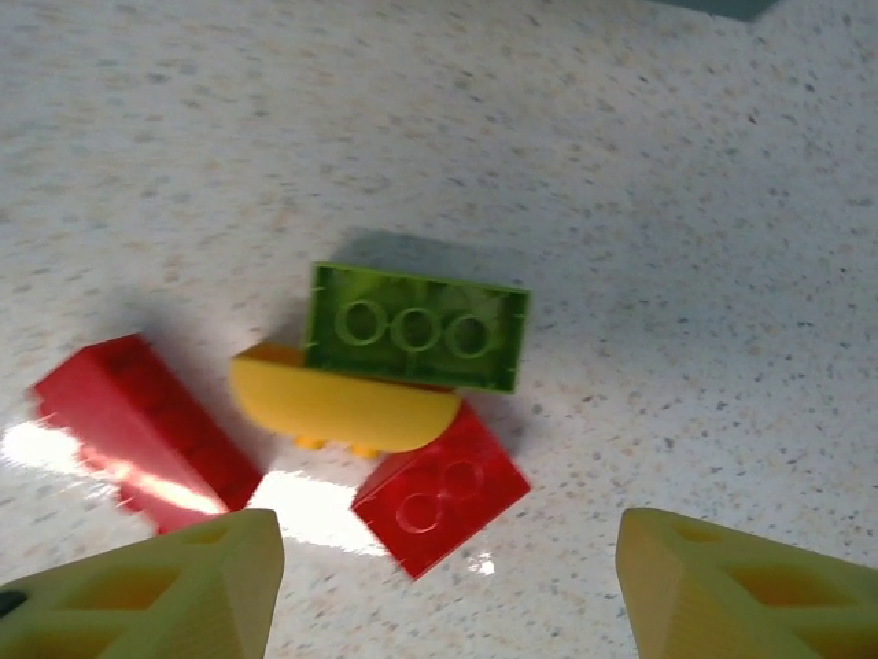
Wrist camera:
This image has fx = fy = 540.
<question>In the image, which direction should the long red brick at pixel 144,433 be nudged to increase its distance from the lime-green brick at pixel 416,327, left or right?</question>
<answer>Left.</answer>
<question>Shifting my gaze from the long red brick at pixel 144,433 to the square red brick at pixel 439,501 in this shot, do my eyes move left or right?</question>
<answer>Right.</answer>
